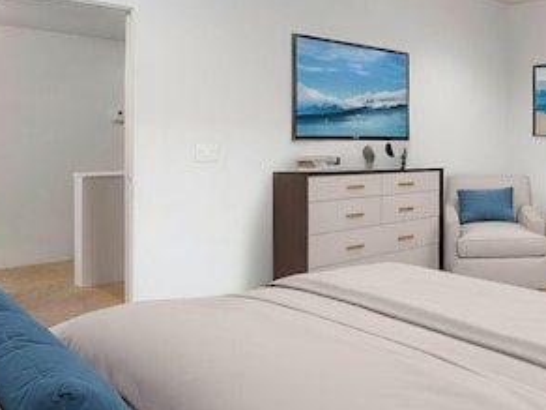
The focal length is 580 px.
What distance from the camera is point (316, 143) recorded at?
452cm

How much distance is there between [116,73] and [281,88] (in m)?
3.08

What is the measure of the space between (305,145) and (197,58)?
1.05m

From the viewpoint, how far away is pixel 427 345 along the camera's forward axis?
58.5 inches

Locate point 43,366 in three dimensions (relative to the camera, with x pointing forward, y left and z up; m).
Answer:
(1.00, 0.33, -0.24)

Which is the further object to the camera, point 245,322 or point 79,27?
point 79,27

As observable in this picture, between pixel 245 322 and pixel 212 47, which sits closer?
pixel 245 322

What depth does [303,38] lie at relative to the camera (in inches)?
170

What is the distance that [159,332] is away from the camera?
158cm

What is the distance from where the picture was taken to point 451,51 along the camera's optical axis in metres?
5.38

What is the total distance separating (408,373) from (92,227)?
4.47 meters

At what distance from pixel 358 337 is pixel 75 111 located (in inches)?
224

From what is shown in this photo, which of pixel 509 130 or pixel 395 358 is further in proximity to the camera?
pixel 509 130

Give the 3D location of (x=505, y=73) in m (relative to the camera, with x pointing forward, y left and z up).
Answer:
(5.94, -2.54, 1.43)

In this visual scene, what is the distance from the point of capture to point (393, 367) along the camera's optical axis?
1275 millimetres

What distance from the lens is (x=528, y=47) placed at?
18.8 ft

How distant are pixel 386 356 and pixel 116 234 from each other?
4421 mm

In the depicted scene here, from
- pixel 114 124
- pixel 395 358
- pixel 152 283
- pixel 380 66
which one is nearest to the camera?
pixel 395 358

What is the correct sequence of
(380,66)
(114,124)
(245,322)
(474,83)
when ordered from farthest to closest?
(114,124), (474,83), (380,66), (245,322)

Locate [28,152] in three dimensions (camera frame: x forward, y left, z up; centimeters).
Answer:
(639, 234, 55)

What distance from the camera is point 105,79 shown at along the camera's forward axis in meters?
6.72

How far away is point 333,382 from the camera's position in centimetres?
120

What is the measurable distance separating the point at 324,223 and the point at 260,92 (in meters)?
1.04
